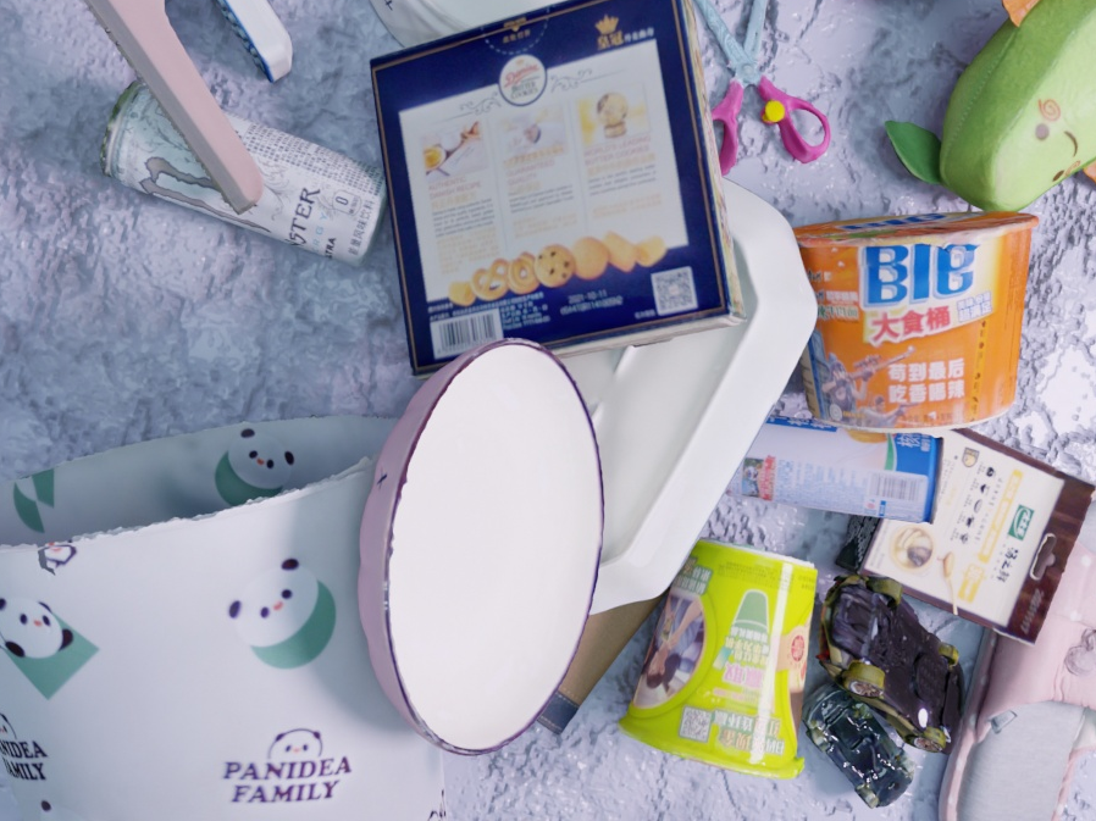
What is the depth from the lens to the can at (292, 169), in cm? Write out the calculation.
Edge pixels: (107, 124), (380, 218)
Real size across the view ≈ 16.0 cm
Size in the image = √((380 - 107)² + (218 - 124)²) = 289 px
Focal length ≈ 1120 px
Distance from the camera = focal length × real size / size in the image = 1120 × 16.0 / 289 = 62.0 cm
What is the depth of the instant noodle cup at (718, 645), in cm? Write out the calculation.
Edge pixels: (759, 550), (706, 762)
Real size across the view ≈ 13.1 cm
Size in the image = √((759 - 706)² + (762 - 550)²) = 219 px
Distance from the camera = focal length × real size / size in the image = 1120 × 13.1 / 219 = 67.0 cm
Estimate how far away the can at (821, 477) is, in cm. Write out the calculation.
Edge pixels: (745, 456), (936, 479)
Real size across the view ≈ 11.6 cm
Size in the image = √((936 - 745)² + (479 - 456)²) = 192 px
Distance from the camera = focal length × real size / size in the image = 1120 × 11.6 / 192 = 67.7 cm
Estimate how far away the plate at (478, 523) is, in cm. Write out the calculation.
Edge pixels: (494, 341), (473, 754)
Real size across the view ≈ 19.6 cm
Size in the image = √((494 - 473)² + (754 - 341)²) = 414 px
Distance from the camera = focal length × real size / size in the image = 1120 × 19.6 / 414 = 53.0 cm
